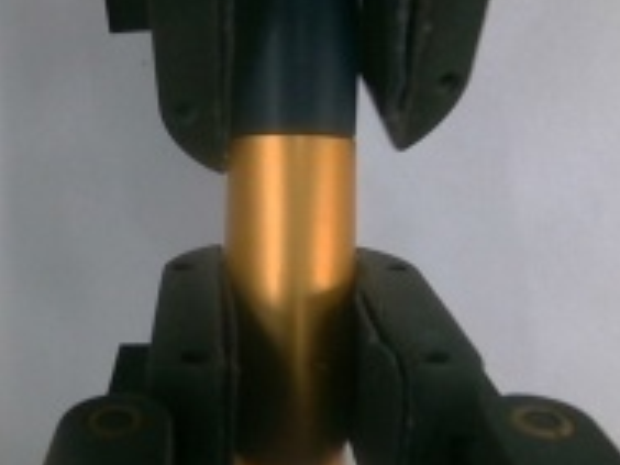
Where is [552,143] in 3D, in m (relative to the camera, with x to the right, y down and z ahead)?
(0.049, -0.018, 0.157)

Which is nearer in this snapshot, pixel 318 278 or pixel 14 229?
pixel 318 278

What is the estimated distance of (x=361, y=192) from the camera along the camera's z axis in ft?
0.509

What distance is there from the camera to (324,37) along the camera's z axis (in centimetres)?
8.0

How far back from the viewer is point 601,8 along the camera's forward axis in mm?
159

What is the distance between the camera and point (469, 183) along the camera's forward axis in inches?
6.13

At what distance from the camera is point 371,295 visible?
84 millimetres

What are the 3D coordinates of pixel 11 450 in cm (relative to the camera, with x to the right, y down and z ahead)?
(-6.6, 4.8, 14.9)

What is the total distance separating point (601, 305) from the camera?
0.504ft

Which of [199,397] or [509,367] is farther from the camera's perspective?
[509,367]

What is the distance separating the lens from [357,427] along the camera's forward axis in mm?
80

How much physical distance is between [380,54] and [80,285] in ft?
0.285

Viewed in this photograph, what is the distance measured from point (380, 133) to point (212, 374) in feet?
0.326

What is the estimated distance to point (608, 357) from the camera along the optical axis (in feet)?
0.501

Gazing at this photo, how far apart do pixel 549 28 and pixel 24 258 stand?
0.123 m

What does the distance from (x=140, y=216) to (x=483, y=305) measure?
0.246ft

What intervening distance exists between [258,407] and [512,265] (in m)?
0.089

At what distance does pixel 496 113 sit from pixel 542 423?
100 mm

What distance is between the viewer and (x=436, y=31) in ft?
0.308

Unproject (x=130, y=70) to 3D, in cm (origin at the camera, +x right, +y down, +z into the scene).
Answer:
(-4.0, -3.6, 15.7)

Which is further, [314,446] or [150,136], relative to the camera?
[150,136]
